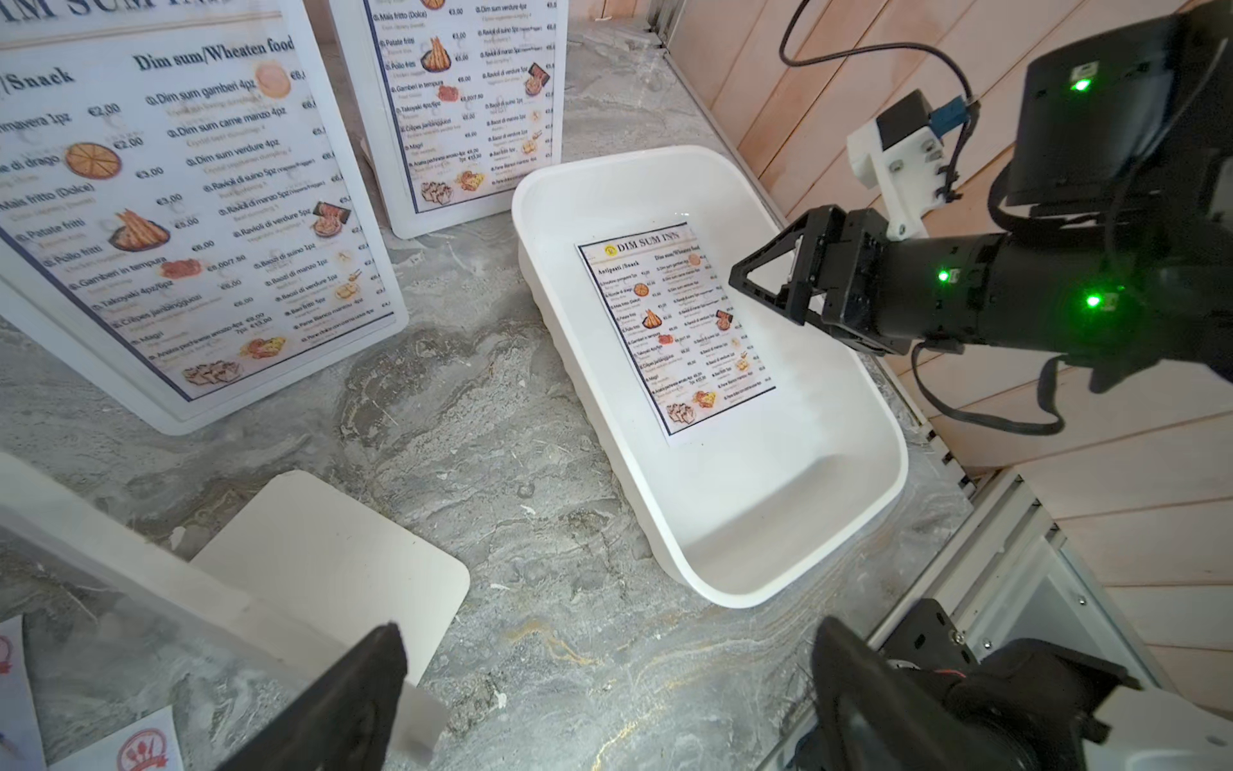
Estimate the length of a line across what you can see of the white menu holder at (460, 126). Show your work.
Real span ≈ 15.8 cm
Edges: (362, 119), (560, 119)
Span in the image = 560 − 362 = 198 px
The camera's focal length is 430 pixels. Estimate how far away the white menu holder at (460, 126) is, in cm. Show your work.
Distance = focal length × real span / span in the image = 430 × 15.8 / 198 = 34.3 cm
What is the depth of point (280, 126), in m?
0.21
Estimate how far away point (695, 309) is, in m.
0.44
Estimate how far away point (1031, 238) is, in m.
0.22
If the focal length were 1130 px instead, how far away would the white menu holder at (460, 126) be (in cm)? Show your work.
Distance = focal length × real span / span in the image = 1130 × 15.8 / 198 = 90.2 cm
